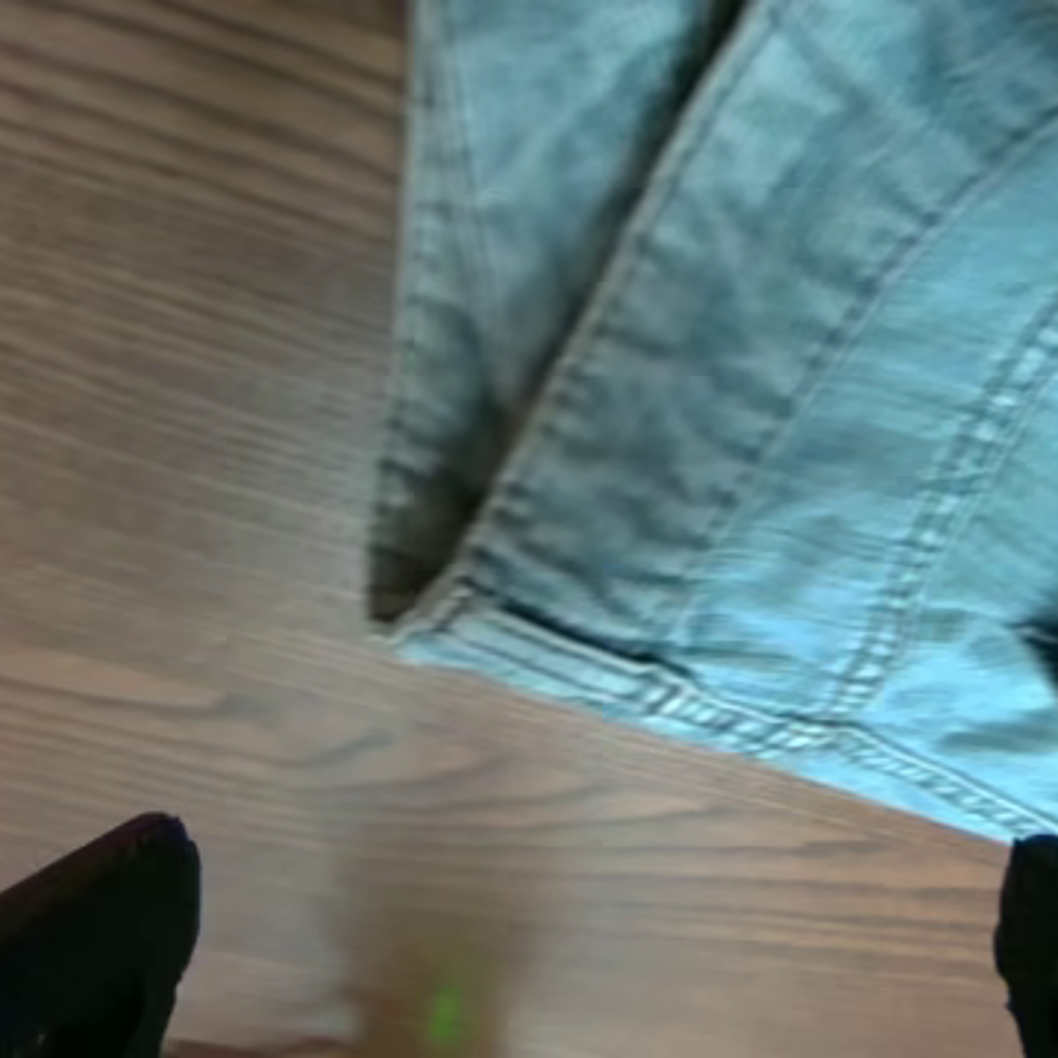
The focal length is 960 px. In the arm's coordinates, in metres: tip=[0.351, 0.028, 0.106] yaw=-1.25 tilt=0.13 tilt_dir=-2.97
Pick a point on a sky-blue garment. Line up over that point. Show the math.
Sky-blue garment: at (768, 427)
Where the gripper would land: (614, 397)
Offset right in the image: about 0.030 m
Offset up in the image: about -0.005 m
Image right, in the arm's axes = (cos(yaw), sin(yaw)) = (cos(-1.25), sin(-1.25)) = (0.315, -0.949)
Image up, in the arm's axes = (-sin(yaw), cos(yaw)) = (0.949, 0.315)
Move = offset right * image right + offset up * image up = 0.030 * (0.315, -0.949) + (-0.005) * (0.949, 0.315) = (0.005, -0.030) m
Goal = tip + move = (0.351, 0.028) + (0.005, -0.030) = (0.356, -0.002) m
Distance to move = sqrt(0.005^2 + (-0.030)^2) = 0.030 m
Lined up before the move (within 0.02 m)? 0.030 >= 0.02, so no
